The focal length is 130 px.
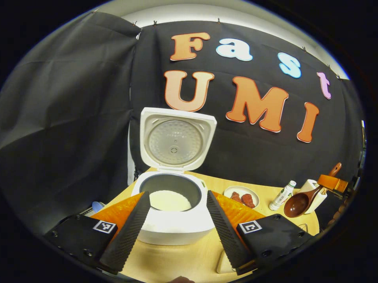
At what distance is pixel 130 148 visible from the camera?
3.242 ft

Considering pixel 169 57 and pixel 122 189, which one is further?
pixel 122 189

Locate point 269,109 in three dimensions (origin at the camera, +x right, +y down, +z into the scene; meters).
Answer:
(0.462, -0.202, 0.585)

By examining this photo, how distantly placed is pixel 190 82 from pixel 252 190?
0.822 metres

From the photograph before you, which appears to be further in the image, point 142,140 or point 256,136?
point 256,136

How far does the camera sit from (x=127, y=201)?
0.353 feet

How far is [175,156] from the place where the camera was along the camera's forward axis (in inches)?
17.87

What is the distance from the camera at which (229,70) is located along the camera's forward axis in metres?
0.593

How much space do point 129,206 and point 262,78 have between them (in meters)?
0.815

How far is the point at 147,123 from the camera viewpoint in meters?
0.364

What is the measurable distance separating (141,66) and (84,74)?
1.477 ft

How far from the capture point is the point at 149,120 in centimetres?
36.0

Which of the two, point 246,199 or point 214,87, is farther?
point 214,87

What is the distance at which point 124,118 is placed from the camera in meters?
0.838

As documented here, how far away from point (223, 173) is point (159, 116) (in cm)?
63.2

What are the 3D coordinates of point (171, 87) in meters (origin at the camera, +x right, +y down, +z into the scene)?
(-0.109, -0.397, 0.743)

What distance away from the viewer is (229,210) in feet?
0.318

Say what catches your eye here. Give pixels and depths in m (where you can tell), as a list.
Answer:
- white chopstick holder (314, 205)
- plate (231, 191): 0.601 m
- white bottle (282, 196)
- rice cooker (174, 213)
- table (177, 259)
